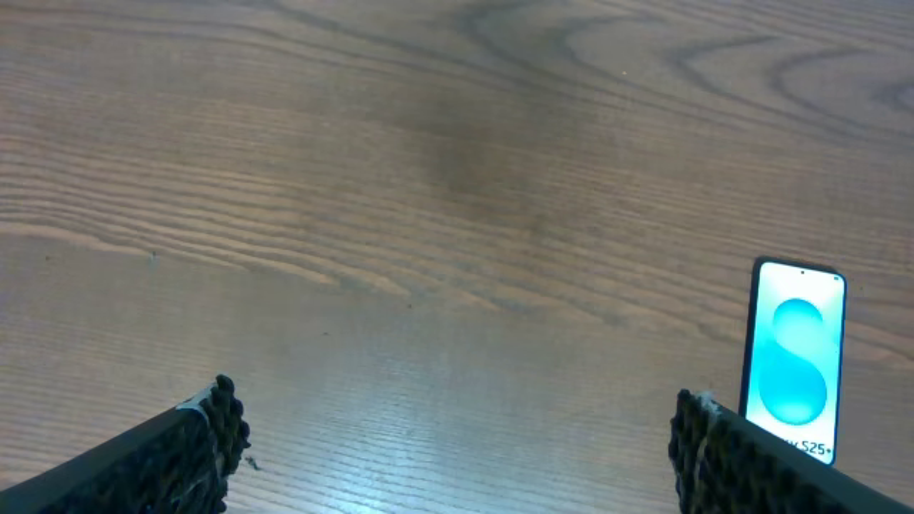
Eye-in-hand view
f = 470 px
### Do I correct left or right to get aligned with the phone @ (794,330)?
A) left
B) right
B

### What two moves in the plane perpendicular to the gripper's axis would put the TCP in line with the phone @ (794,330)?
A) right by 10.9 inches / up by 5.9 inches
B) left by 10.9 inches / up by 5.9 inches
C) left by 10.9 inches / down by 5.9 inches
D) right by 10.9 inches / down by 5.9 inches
D

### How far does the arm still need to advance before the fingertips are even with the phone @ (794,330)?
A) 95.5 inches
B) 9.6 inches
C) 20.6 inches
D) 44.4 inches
B

